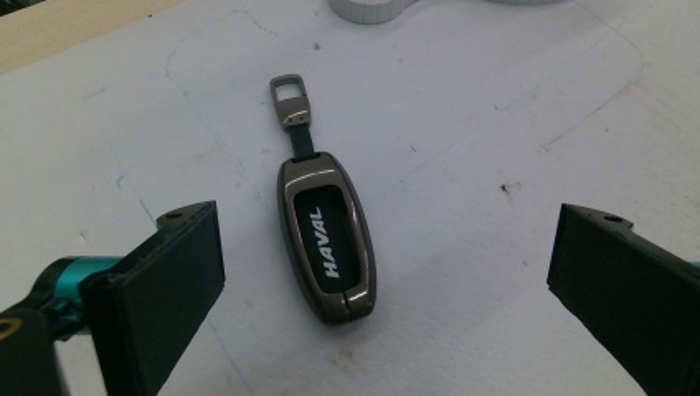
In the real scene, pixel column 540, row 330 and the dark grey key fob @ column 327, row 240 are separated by 0.113 m, point to point.
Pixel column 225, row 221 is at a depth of 0.193 m.
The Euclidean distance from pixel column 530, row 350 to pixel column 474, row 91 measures 0.158 m.
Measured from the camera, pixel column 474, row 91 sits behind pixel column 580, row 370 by 0.070 m.
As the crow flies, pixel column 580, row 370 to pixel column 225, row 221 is 0.190 m.
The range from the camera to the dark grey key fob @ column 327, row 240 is 0.175 m.
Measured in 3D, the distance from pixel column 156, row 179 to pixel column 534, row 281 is 0.213 m.
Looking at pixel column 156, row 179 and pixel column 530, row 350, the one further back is pixel column 156, row 179.
